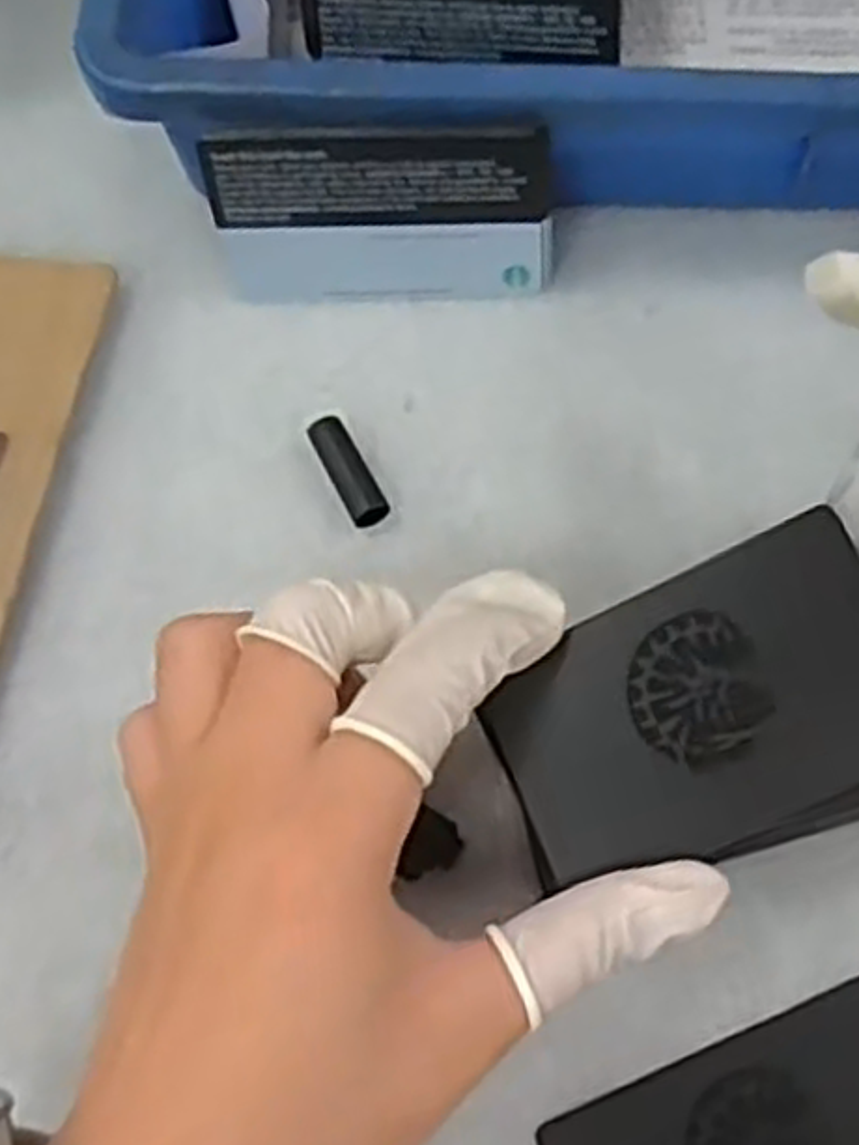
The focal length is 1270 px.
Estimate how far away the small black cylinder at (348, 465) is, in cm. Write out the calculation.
Endpoints: (318, 418), (377, 525)
Actual span ≈ 3.2 cm
Span in pixels = sqrt((377 - 318)^2 + (525 - 418)^2) = 122 px
Depth = focal length * actual span / span in pixels = 1270 * 3.2 / 122 = 33.3 cm
